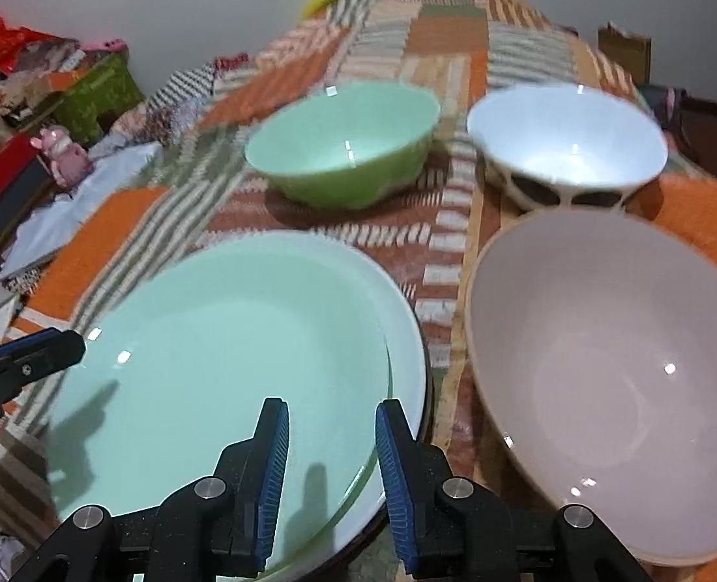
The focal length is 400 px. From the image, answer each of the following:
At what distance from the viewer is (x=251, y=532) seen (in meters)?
0.063

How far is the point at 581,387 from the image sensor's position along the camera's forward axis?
0.155 m

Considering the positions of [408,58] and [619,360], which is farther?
[408,58]

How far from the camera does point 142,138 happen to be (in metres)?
0.970

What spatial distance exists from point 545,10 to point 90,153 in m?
1.710

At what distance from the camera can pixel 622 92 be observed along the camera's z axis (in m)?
0.412

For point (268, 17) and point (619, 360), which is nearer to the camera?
point (619, 360)

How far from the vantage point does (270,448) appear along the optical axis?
89mm

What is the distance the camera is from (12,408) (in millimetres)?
224

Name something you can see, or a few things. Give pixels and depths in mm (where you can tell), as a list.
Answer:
- green bowl [345, 144]: 327 mm
- big pale pink bowl [625, 392]: 149 mm
- mint plate [234, 366]
- white plate [407, 353]: 159 mm

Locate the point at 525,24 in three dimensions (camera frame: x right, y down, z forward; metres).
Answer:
(0.274, -0.426, 0.499)

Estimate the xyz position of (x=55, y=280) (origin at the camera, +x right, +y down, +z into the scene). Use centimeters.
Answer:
(-30.5, -1.6, 32.4)

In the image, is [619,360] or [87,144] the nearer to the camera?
[619,360]

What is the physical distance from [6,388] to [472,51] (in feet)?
1.883

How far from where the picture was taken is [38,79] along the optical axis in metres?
1.056

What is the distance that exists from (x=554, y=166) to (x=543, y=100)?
60mm

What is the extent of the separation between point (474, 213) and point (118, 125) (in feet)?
4.090

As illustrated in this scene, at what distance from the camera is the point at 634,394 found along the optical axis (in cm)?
14.7
